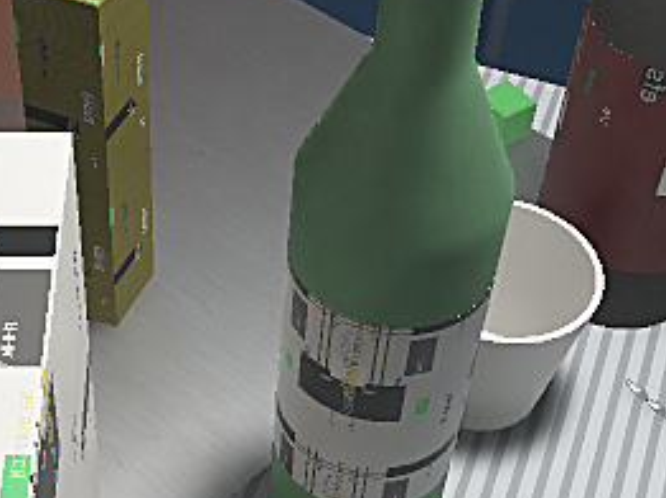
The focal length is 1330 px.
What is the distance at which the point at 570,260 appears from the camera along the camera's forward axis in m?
0.610

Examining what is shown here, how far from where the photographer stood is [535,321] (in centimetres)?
63.8

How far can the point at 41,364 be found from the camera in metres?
0.370

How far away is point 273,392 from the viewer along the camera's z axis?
2.047ft

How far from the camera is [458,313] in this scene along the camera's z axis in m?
0.462

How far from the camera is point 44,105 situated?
561 millimetres

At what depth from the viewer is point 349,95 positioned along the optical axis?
0.429 meters

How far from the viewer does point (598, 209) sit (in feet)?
2.052
